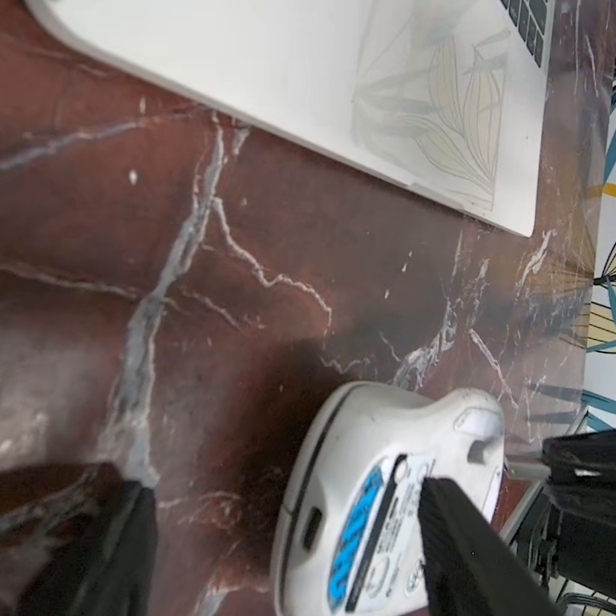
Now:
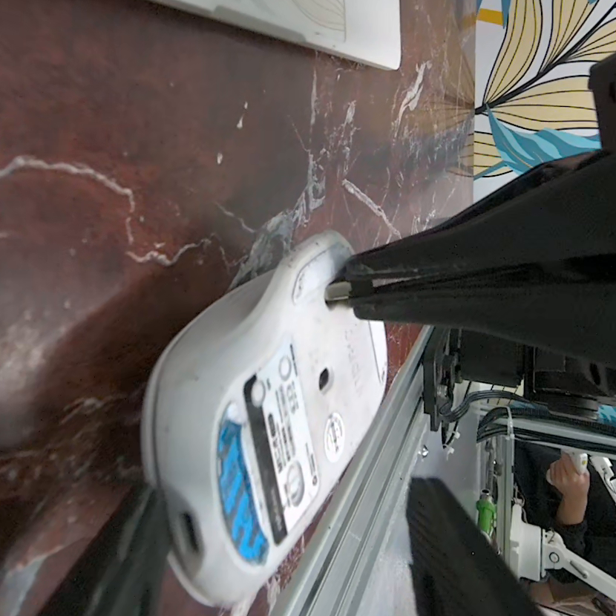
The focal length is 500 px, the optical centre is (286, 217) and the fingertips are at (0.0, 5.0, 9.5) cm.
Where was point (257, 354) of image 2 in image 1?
[415, 440]
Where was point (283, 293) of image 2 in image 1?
[447, 415]
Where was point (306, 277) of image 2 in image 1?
[468, 419]
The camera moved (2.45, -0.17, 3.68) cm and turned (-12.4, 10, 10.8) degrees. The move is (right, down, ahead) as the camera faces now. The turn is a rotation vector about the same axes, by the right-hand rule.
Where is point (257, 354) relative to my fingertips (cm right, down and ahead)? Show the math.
Match in image 1: (415, 440)
Lens distortion: small
Without the rotation = (415, 440) rotated by (12.4, -10, -10.8) degrees = (346, 298)
Disparity in x = 346 - 257 = 89 px
Pixels from centre = 346 - 286 = 60 px
Depth = (focal length · move right - pixels from centre · move ahead) / disparity = (500 · 2.45 - 60 · 3.68) / 89 = (1225 - 220.8) / 89 = 1004.2 / 89 = 11.3 cm
Right of the camera ≈ -0.6 cm
Down from the camera ≈ 2.9 cm
From the fingertips = (right, down, depth) - fingertips = (-0.6, 2.9, 11.3) - (0.0, 5.0, 9.5) = (-0.6, -2.1, 1.8) cm
Would the fingertips close on that exact spot? no
